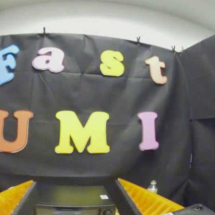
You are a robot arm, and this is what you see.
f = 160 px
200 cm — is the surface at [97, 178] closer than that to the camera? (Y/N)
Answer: Y
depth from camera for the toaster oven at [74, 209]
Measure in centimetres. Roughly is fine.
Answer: About 45 cm
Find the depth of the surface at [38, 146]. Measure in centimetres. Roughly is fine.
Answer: About 86 cm
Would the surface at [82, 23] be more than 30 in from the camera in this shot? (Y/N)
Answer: Y
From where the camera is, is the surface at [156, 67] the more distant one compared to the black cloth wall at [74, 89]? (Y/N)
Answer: Y
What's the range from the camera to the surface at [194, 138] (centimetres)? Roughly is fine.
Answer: About 113 cm
